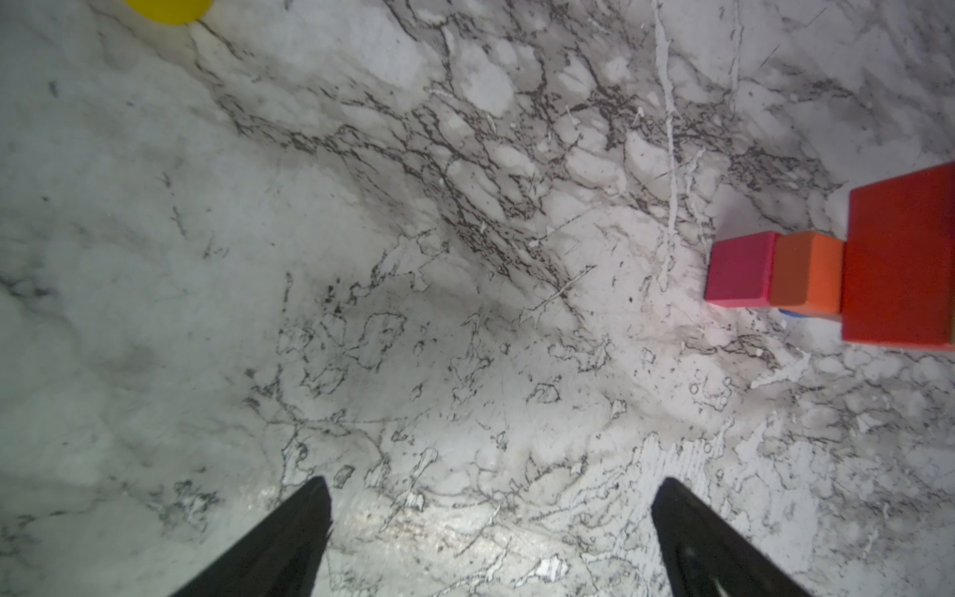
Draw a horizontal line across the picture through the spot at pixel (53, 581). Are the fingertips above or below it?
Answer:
above
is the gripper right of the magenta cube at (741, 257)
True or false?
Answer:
false
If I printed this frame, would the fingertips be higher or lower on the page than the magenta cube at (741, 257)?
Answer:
lower
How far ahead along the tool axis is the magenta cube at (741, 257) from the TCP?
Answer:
92 millimetres
